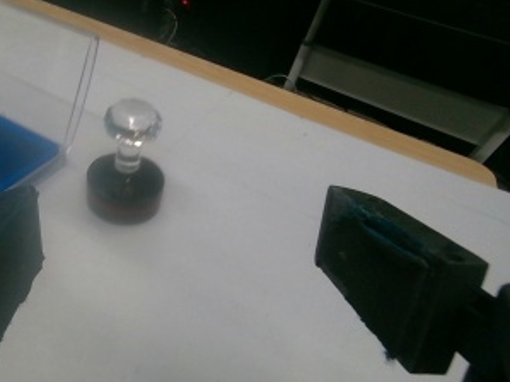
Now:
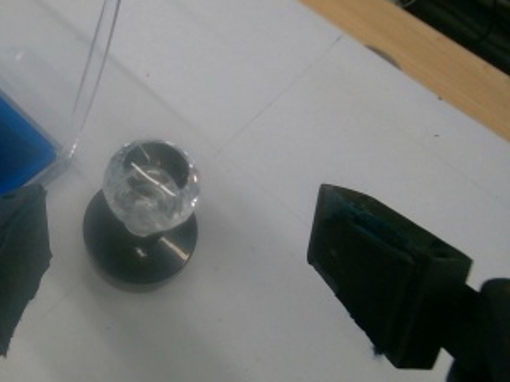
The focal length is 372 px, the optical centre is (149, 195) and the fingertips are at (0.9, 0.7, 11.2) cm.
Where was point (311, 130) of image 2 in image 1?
[226, 138]
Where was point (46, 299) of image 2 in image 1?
[62, 234]
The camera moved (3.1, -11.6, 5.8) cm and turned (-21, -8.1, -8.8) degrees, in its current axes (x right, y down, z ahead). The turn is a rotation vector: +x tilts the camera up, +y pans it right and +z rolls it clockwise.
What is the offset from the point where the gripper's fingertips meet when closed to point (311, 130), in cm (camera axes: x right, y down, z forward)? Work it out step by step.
Same point in image 1: (226, 138)
Lens distortion: small
Without the rotation = (226, 138) rotated by (21, 8.1, 8.8) degrees = (319, -3)
Shift in y = -3 − 130 = -133 px
Pixels from centre = -3 − 195 = -198 px
Depth = (focal length × move down − pixels from centre × move ahead) / shift = (372 × (-11.6) − (-198) × 5.8) / (-133) = (-4315.2 − (-1148.4)) / (-133) = -3166.8 / (-133) = 23.8 cm
Right of the camera = (x − centre x) × depth / focal length = (311 − 149) × 23.8 / 372 = 10.4 cm
Down from the camera = (y − centre y) × depth / focal length = (130 − 195) × 23.8 / 372 = -4.2 cm
Offset = (right, down, depth) − fingertips = (10.4, -4.2, 23.8) − (0.9, 0.7, 11.2) = (9.5, -4.9, 12.6) cm
Would closing now pinch that exact spot? no
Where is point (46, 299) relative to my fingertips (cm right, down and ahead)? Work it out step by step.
Same point in image 1: (62, 234)
Lens distortion: small
Without the rotation = (62, 234) rotated by (21, 8.1, 8.8) degrees = (120, 86)
Shift in y = 86 − 299 = -213 px
Pixels from centre = 86 − 195 = -109 px
Depth = (focal length × move down − pixels from centre × move ahead) / shift = (372 × (-11.6) − (-109) × 5.8) / (-213) = (-4315.2 − (-632.2)) / (-213) = -3683 / (-213) = 17.3 cm
Right of the camera = (x − centre x) × depth / focal length = (46 − 149) × 17.3 / 372 = -4.8 cm
Down from the camera = (y − centre y) × depth / focal length = (299 − 195) × 17.3 / 372 = 4.8 cm
Offset = (right, down, depth) − fingertips = (-4.8, 4.8, 17.3) − (0.9, 0.7, 11.2) = (-5.7, 4.1, 6.1) cm
Would closing now pinch that exact spot? no
